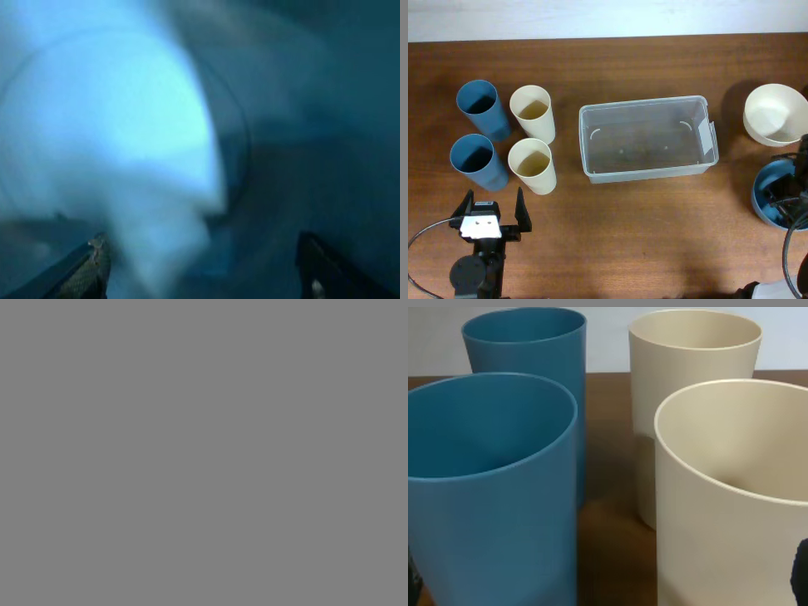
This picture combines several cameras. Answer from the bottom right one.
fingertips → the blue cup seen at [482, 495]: 6 centimeters.
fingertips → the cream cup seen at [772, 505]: 5 centimeters.
